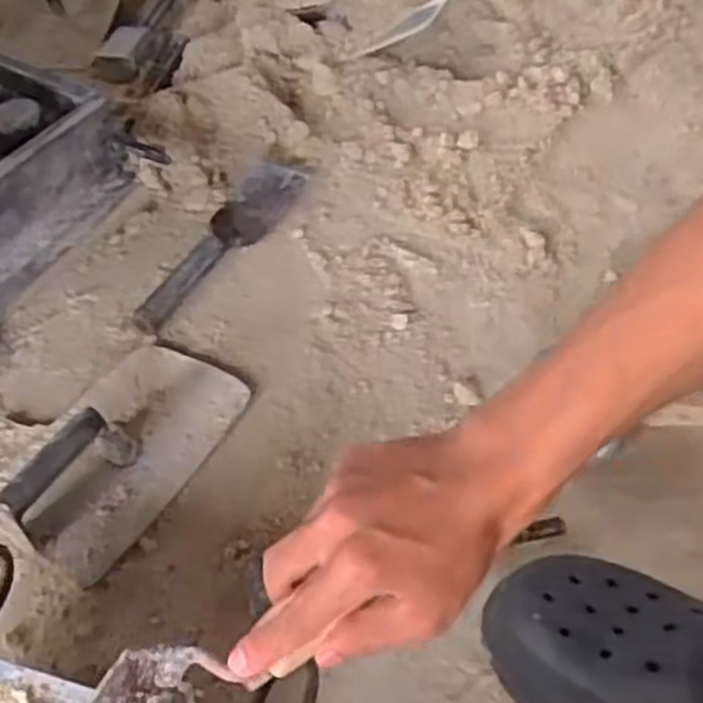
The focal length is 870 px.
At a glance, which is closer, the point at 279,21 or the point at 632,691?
the point at 632,691

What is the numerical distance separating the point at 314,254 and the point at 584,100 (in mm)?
400

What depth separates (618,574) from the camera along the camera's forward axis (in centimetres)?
60.2

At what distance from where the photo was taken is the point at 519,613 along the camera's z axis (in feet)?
1.89

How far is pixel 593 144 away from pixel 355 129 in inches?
10.65

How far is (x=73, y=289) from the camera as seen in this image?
0.87m

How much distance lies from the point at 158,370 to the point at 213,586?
0.22m

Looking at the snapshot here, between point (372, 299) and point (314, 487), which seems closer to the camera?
point (314, 487)

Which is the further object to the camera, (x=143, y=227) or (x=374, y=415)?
(x=143, y=227)

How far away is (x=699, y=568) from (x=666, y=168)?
497mm

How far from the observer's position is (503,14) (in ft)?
3.85

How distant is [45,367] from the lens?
81.0 cm

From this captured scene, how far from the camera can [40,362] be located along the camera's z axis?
0.81m

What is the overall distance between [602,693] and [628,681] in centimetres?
1.7

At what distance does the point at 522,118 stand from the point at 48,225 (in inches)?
21.98

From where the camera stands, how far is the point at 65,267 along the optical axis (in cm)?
89.2

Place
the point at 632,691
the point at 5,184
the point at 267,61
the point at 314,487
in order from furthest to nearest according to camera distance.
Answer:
1. the point at 267,61
2. the point at 5,184
3. the point at 314,487
4. the point at 632,691

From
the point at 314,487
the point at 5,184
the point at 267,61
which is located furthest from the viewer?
the point at 267,61

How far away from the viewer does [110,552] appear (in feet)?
2.24

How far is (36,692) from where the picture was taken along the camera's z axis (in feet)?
1.59

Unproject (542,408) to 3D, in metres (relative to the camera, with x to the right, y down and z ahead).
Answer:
(0.085, 0.025, 0.405)

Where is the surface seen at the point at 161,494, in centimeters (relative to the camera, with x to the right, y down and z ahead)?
(-15.9, 12.0, 71.8)

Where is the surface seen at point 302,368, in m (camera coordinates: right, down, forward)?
(-0.047, 0.015, 0.809)
